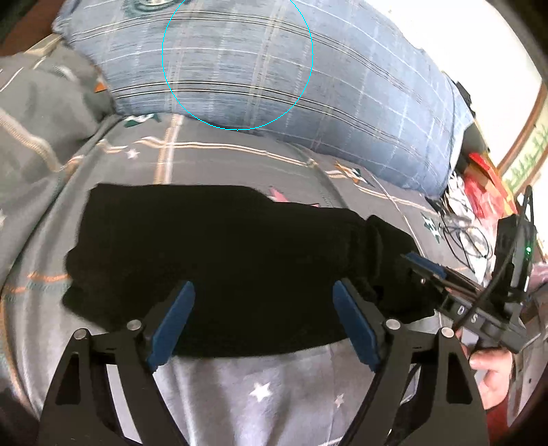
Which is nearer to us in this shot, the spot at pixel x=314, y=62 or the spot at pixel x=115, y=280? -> The spot at pixel x=115, y=280.
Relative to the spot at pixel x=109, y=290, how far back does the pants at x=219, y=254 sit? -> About 0.053 meters.
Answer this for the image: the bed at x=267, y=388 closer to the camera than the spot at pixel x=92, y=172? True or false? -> True.
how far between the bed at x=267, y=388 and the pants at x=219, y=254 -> About 0.120 meters.
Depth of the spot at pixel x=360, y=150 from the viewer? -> About 0.466 meters.
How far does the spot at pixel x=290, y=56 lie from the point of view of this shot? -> About 0.309 meters.
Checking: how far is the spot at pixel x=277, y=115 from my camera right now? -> About 0.382 meters.
